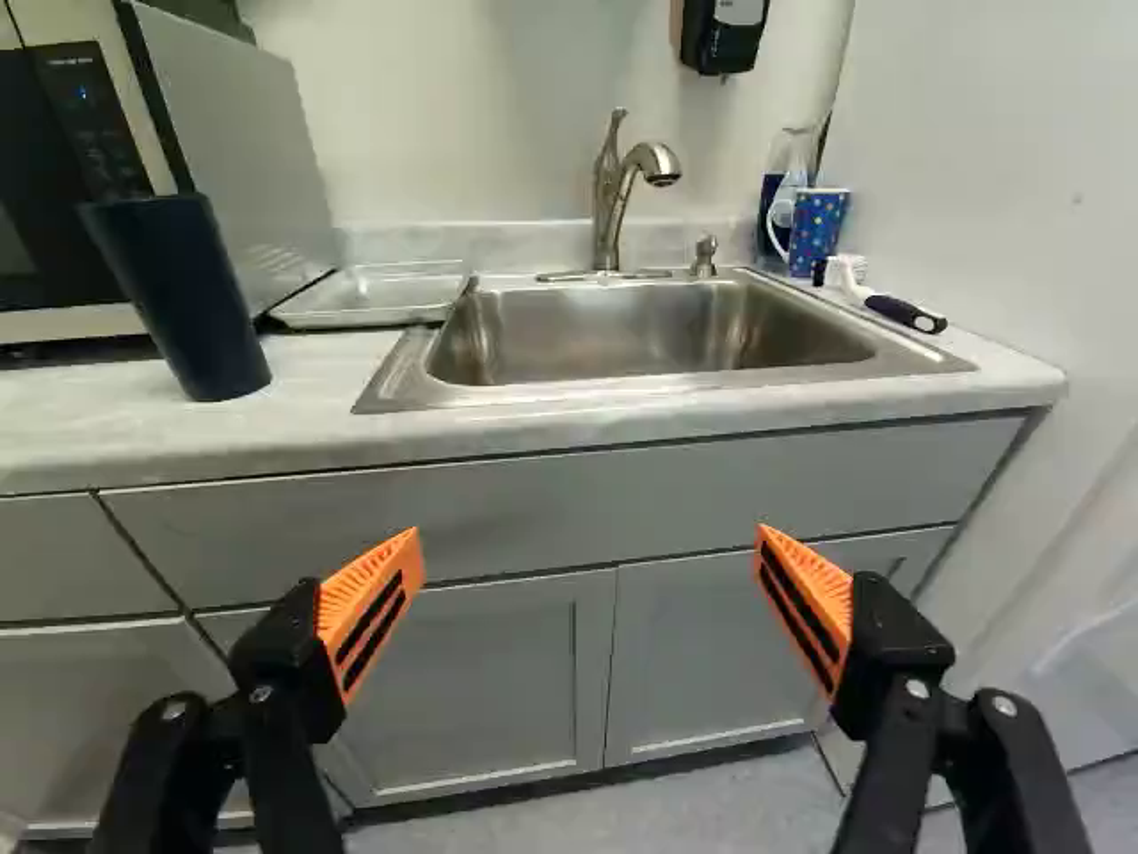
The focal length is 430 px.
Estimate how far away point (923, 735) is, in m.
0.10
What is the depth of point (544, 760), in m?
0.73
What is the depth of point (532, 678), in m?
0.59
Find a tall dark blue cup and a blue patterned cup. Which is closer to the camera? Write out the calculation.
Tall dark blue cup: pixel (182, 292), depth: about 34.3 cm
Blue patterned cup: pixel (815, 233), depth: about 75.5 cm
Compare the depths: 34.3 < 75.5
Answer: tall dark blue cup
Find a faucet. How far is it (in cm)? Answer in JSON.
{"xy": [612, 203], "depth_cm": 71.0}
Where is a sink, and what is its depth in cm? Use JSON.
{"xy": [406, 378], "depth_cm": 43.7}
